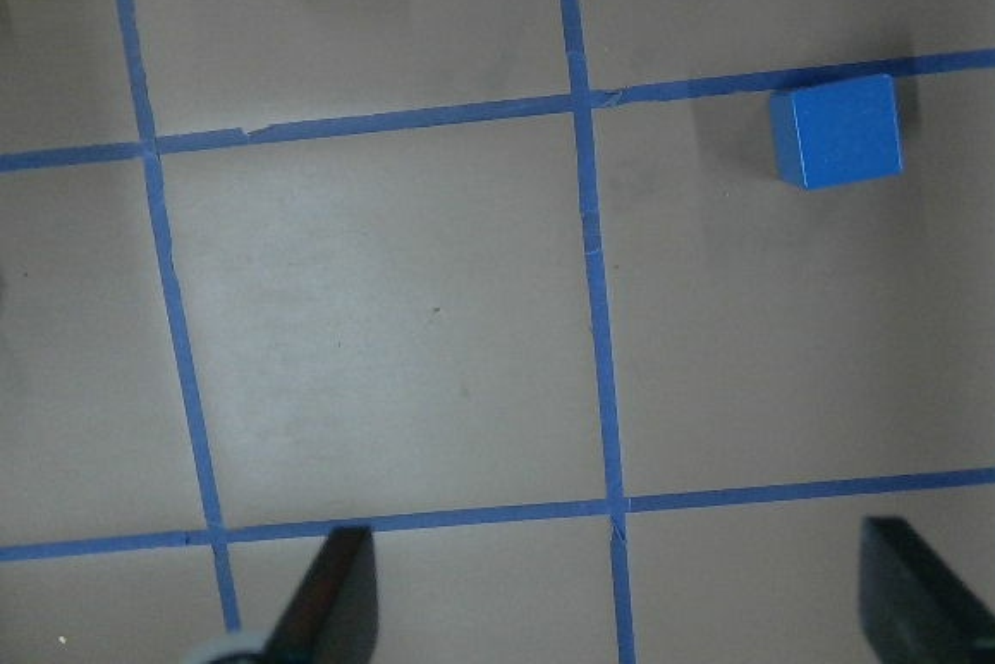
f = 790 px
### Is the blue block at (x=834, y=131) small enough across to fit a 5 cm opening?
no

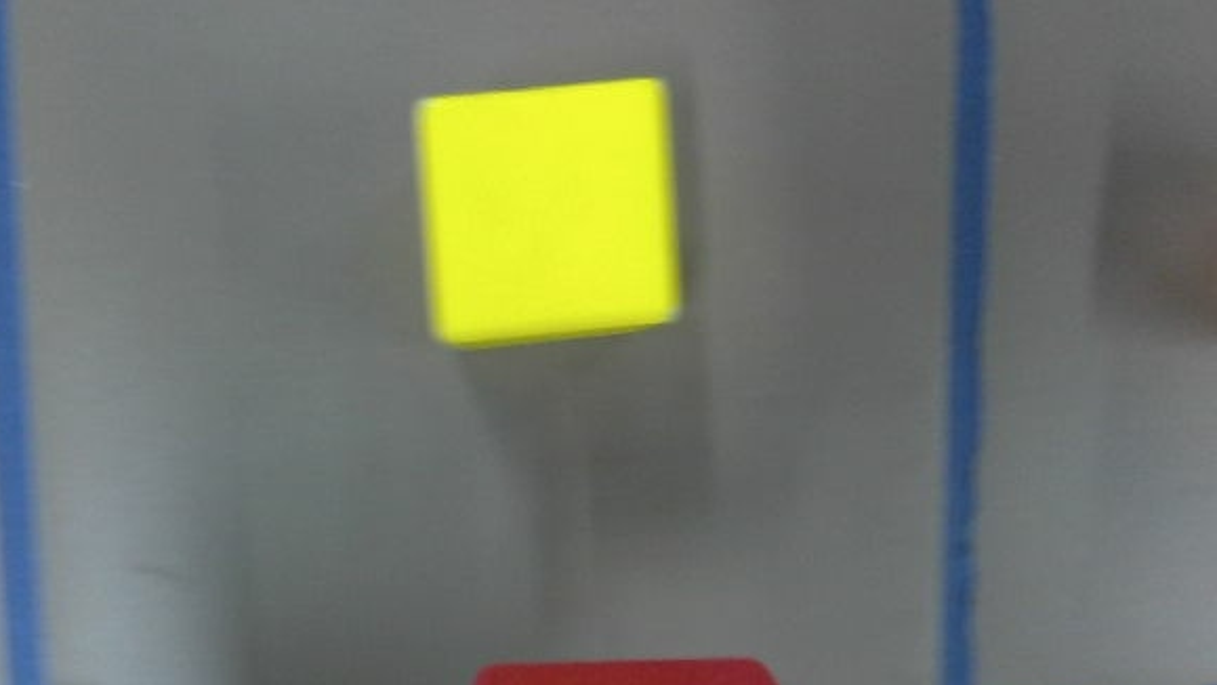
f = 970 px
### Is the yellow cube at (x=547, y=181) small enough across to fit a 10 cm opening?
yes

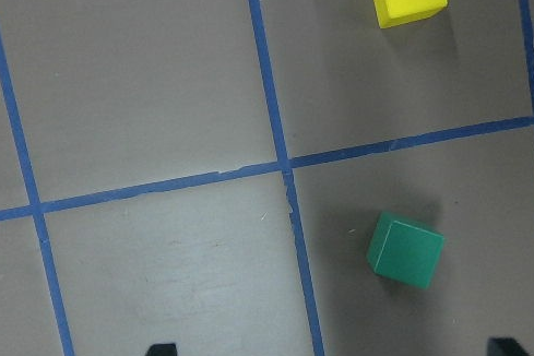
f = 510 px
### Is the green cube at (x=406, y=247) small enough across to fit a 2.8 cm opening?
no

